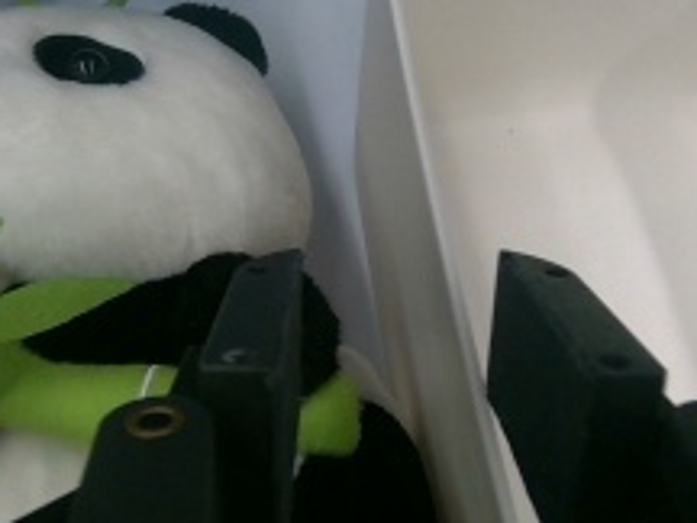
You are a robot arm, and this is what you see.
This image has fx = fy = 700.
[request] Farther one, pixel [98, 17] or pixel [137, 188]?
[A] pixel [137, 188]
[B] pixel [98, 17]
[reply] B
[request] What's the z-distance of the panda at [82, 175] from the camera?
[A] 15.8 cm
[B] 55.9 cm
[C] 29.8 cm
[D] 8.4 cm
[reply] A
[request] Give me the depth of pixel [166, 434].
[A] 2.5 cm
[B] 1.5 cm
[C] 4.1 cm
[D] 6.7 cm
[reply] D
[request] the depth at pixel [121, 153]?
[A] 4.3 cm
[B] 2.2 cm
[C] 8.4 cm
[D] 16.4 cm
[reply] D
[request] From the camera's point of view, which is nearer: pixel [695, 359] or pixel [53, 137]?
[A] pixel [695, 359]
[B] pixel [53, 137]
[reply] B
